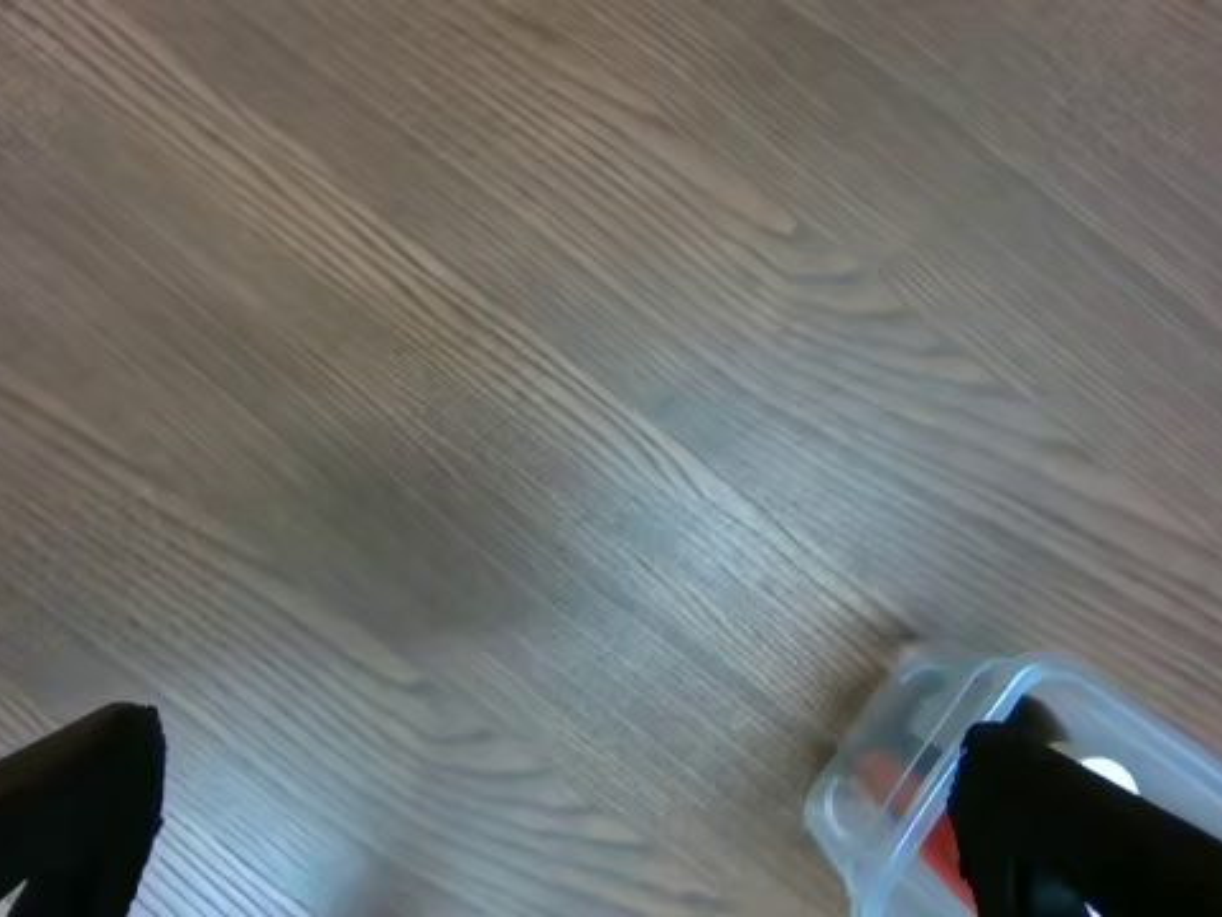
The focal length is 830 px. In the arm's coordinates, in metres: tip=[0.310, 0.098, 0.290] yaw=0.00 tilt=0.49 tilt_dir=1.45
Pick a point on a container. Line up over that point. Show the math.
Container: pixel (877, 798)
Going straight down, the gripper lands at: (514, 551)
Offset right in the image: about 0.171 m
Offset up in the image: about -0.114 m
Image right, in the arm's axes = (cos(yaw), sin(yaw)) = (cos(0.00), sin(0.00)) = (1.000, 0.000)
Image up, in the arm's axes = (-sin(yaw), cos(yaw)) = (0.000, 1.000)
Move = offset right * image right + offset up * image up = 0.171 * (1.000, 0.000) + (-0.114) * (0.000, 1.000) = (0.171, -0.114) m
Goal = tip + move = (0.310, 0.098) + (0.171, -0.114) = (0.481, -0.016) m
Distance to move = sqrt(0.171^2 + (-0.114)^2) = 0.206 m
Lined up to begin with (within 0.02 m)? 0.206 >= 0.02, so no
